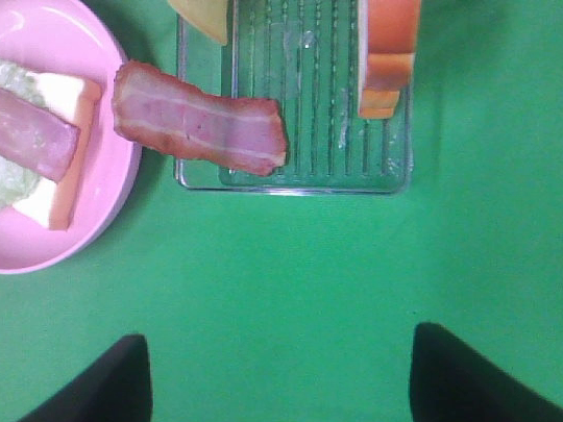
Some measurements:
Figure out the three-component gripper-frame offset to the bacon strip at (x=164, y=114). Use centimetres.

Left by 5.5 cm, up by 3.0 cm and forward by 19.0 cm

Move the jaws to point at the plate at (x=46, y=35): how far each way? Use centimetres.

Left by 15.6 cm and up by 6.9 cm

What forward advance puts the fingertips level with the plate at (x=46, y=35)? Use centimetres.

Around 30.7 cm

